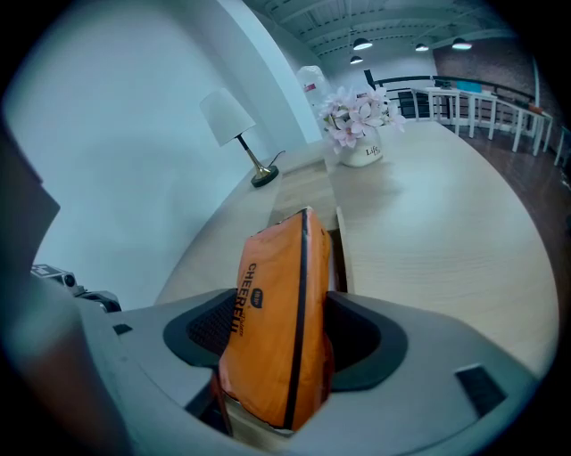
Quick one: depth of the tissue pack @ x=272, y=302 in mm? Answer in a sentence.
That's 77 millimetres.
Guess how far point x=384, y=232 is from the lens. (in mm) Answer in a sentence.
It's about 186 millimetres away.
What depth would a depth sensor at the camera report for point x=189, y=248 in mm? Tell me briefly.
Around 495 millimetres.
